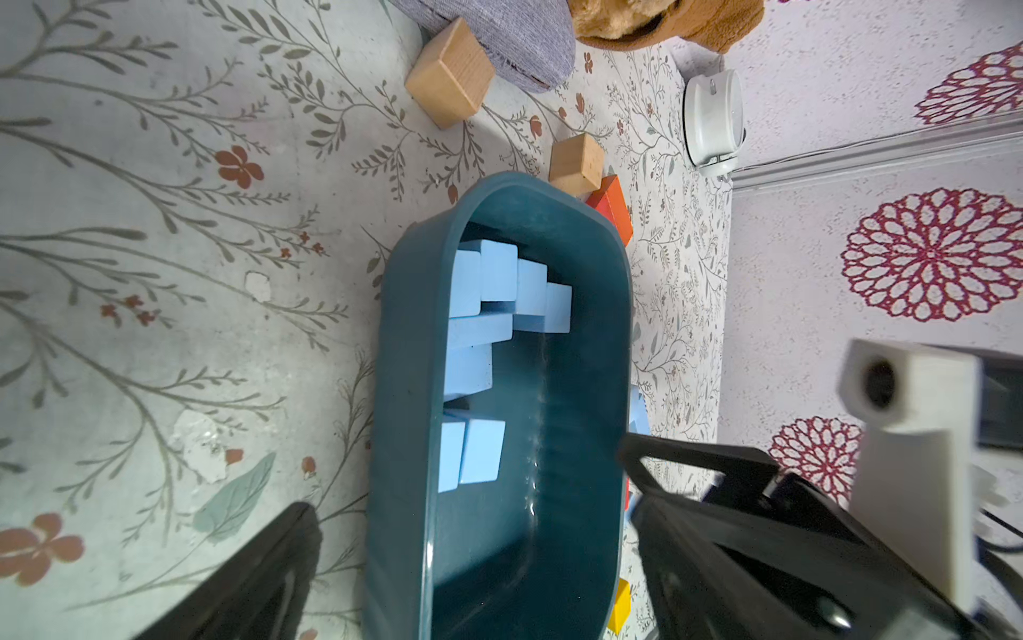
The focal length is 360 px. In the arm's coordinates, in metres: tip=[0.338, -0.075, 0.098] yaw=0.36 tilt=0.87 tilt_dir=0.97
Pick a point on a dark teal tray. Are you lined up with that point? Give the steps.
Dark teal tray: pixel (492, 561)
Going straight down, the gripper lands at: (340, 432)
Gap right in the picture ≈ 0.094 m
Gap up in the picture ≈ -0.096 m
Picture right, in the arm's axes = (cos(yaw), sin(yaw)) = (cos(0.36), sin(0.36)) = (0.936, 0.352)
Picture up, in the arm's axes = (-sin(yaw), cos(yaw)) = (-0.352, 0.936)
Move = gap right * picture right + gap up * picture up = 0.094 * (0.936, 0.352) + (-0.096) * (-0.352, 0.936) = (0.122, -0.057) m
Target = tip + move = (0.338, -0.075) + (0.122, -0.057) = (0.460, -0.132) m
Distance to move = sqrt(0.122^2 + (-0.057)^2) = 0.135 m
Lined up (within 0.02 m)? 0.135 >= 0.02, so no
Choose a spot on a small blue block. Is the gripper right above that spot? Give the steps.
Small blue block: pixel (467, 258)
Going straight down, the gripper lands at: (340, 432)
Gap right in the picture ≈ 0.044 m
Gap up in the picture ≈ 0.075 m
Picture right, in the arm's axes = (cos(yaw), sin(yaw)) = (cos(0.36), sin(0.36)) = (0.936, 0.352)
Picture up, in the arm's axes = (-sin(yaw), cos(yaw)) = (-0.352, 0.936)
Move = gap right * picture right + gap up * picture up = 0.044 * (0.936, 0.352) + 0.075 * (-0.352, 0.936) = (0.015, 0.086) m
Target = tip + move = (0.338, -0.075) + (0.015, 0.086) = (0.353, 0.011) m
Distance to move = sqrt(0.015^2 + 0.086^2) = 0.087 m
Lined up (within 0.02 m)? 0.087 >= 0.02, so no
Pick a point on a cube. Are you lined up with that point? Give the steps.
Cube: pixel (453, 72)
Going straight down, the gripper lands at: (340, 432)
Gap right in the picture ≈ 0.043 m
Gap up in the picture ≈ 0.159 m
Picture right, in the arm's axes = (cos(yaw), sin(yaw)) = (cos(0.36), sin(0.36)) = (0.936, 0.352)
Picture up, in the arm's axes = (-sin(yaw), cos(yaw)) = (-0.352, 0.936)
Move = gap right * picture right + gap up * picture up = 0.043 * (0.936, 0.352) + 0.159 * (-0.352, 0.936) = (-0.016, 0.164) m
Target = tip + move = (0.338, -0.075) + (-0.016, 0.164) = (0.322, 0.089) m
Distance to move = sqrt((-0.016)^2 + 0.164^2) = 0.165 m
Lined up (within 0.02 m)? 0.165 >= 0.02, so no
